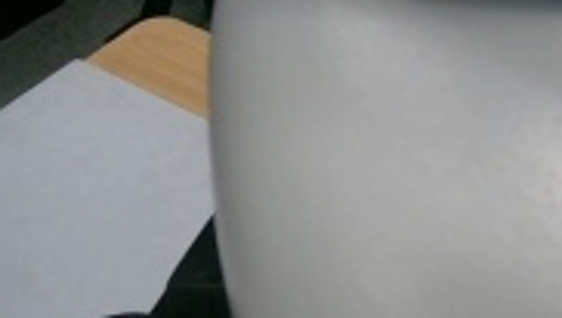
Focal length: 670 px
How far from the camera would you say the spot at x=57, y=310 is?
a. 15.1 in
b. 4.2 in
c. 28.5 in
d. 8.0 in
a. 15.1 in
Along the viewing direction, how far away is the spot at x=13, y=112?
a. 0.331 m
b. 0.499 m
b. 0.499 m
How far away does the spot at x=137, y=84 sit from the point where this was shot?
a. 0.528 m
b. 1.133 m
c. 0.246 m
a. 0.528 m
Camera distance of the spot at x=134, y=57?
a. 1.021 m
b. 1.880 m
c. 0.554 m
c. 0.554 m
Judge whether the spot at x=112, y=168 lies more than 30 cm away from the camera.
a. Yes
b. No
a. Yes
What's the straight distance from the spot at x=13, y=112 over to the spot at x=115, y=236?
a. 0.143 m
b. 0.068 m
a. 0.143 m
